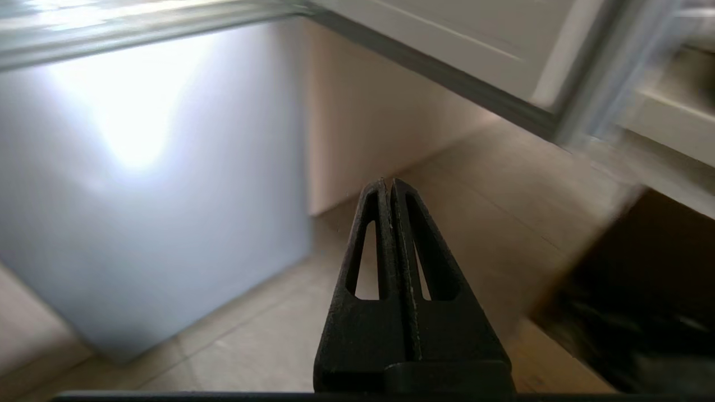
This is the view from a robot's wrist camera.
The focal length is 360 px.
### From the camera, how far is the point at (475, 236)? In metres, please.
~1.331m

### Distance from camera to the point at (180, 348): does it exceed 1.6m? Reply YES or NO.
NO

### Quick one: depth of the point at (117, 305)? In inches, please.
~30.9in

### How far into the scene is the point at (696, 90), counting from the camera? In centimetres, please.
~35.6cm

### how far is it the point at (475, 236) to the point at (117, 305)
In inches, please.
~43.5in

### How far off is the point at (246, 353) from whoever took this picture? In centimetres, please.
~96.2cm

